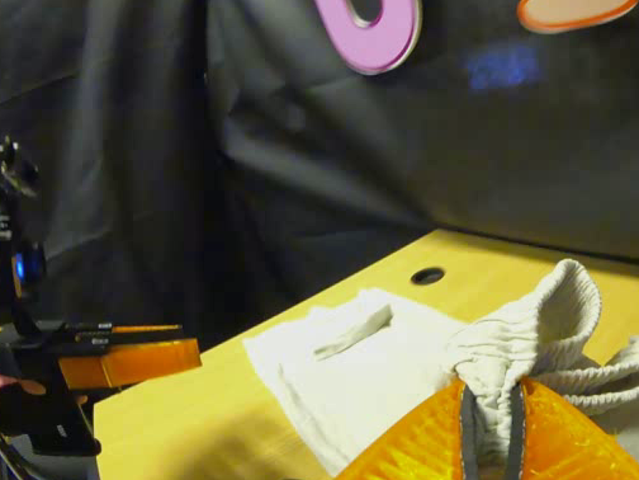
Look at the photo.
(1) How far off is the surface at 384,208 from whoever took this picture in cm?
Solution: 74.4 centimeters
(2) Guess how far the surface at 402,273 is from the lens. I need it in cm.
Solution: 66.9 centimeters
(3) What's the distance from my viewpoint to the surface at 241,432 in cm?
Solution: 45.4 centimeters
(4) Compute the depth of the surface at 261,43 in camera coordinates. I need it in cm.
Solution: 79.8 centimeters
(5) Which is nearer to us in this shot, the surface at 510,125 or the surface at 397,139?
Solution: the surface at 510,125
